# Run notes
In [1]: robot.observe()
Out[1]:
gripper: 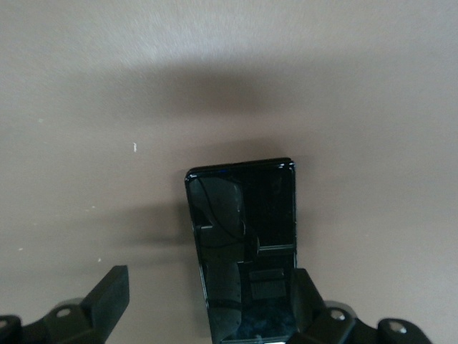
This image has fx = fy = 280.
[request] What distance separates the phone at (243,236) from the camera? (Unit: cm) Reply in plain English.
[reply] Depth: 19.1 cm.
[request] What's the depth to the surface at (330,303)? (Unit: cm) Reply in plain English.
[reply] Somewhere near 22.8 cm.
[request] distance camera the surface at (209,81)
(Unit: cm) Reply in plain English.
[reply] That's 16.3 cm.
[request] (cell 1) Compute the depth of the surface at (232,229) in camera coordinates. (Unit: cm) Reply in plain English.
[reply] Estimated at 18.9 cm.
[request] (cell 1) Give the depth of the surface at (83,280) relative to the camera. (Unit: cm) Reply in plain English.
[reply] It's about 20.8 cm away.
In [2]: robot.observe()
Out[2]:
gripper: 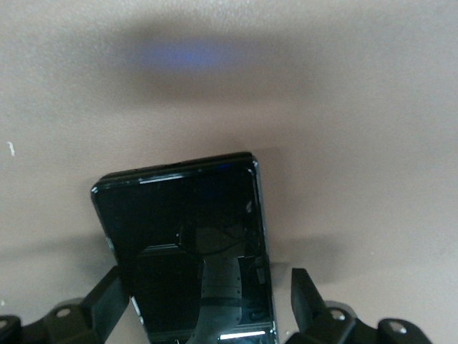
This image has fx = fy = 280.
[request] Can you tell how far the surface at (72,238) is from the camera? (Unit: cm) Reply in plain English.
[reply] Approximately 13.4 cm.
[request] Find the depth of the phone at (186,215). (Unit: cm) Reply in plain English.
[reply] The depth is 12.3 cm.
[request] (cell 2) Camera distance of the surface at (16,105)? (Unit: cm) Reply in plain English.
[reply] The depth is 10.7 cm.
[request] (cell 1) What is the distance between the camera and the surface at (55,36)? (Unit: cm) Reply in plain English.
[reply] That's 14.9 cm.
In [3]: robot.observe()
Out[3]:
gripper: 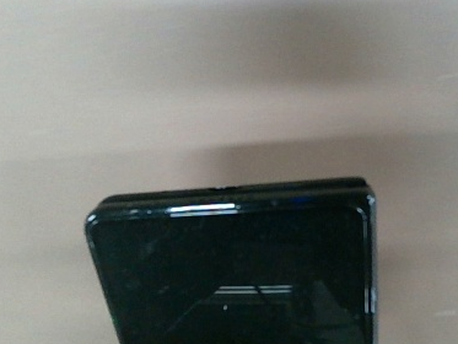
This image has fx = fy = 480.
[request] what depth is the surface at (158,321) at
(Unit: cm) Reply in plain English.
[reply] About 12.9 cm.
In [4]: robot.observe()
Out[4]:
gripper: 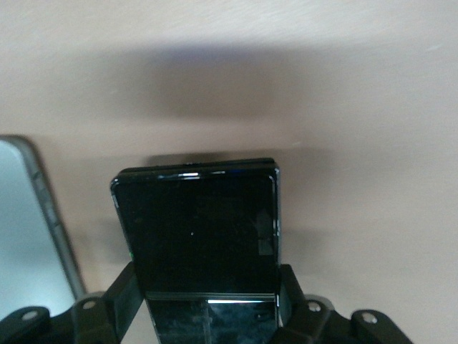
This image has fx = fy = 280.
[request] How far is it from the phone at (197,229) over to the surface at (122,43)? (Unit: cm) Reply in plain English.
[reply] Roughly 8.9 cm.
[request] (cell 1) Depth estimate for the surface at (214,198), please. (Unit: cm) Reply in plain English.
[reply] Somewhere near 18.0 cm.
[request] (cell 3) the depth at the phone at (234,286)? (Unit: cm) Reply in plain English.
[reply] 12.2 cm.
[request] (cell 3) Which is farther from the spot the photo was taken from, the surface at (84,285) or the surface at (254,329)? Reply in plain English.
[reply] The surface at (84,285) is more distant.
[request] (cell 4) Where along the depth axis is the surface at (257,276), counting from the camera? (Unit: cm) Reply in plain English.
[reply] The depth is 13.2 cm.
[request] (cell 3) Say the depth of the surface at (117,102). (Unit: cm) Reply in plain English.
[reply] Close to 19.1 cm.
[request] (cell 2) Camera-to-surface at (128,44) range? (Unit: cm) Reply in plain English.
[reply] 10.1 cm, roughly.
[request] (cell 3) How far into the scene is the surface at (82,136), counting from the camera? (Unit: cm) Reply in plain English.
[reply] I'd say 19.9 cm.
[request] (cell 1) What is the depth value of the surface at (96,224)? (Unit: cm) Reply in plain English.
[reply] Maybe 19.2 cm.
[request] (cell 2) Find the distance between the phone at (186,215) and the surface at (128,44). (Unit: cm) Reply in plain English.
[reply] My estimate is 7.2 cm.
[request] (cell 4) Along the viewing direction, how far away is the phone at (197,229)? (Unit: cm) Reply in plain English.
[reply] About 12.4 cm from the camera.
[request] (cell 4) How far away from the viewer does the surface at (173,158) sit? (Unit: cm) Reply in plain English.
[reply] The depth is 14.1 cm.
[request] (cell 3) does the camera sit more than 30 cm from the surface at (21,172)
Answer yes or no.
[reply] No.
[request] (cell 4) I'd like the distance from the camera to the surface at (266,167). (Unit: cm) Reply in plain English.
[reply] 11.3 cm, roughly.
